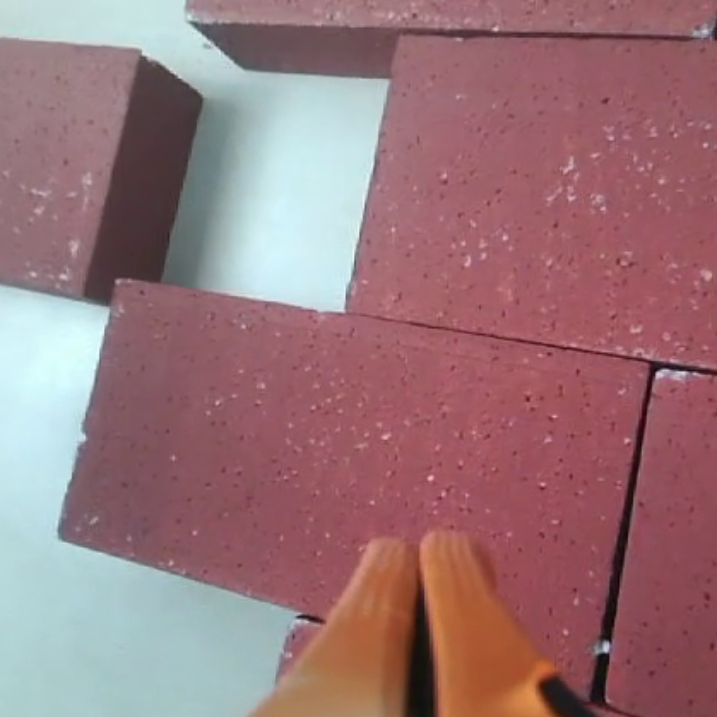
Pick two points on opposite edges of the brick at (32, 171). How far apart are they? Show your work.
Real span ~ 12.3 cm
Opposite edges: (24, 287), (43, 43)
Apparent span = sqrt((43 - 24)**2 + (287 - 43)**2) = 245 px
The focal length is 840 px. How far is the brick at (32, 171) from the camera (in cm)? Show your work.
Distance from the camera = focal length * real span / apparent span = 840 * 12.3 / 245 = 42.2 cm
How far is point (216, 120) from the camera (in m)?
0.440
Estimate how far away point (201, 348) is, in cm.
37.0
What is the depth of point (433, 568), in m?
0.103
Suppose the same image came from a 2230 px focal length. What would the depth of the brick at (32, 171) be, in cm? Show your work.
Distance from the camera = focal length * real span / apparent span = 2230 * 12.3 / 245 = 112.0 cm
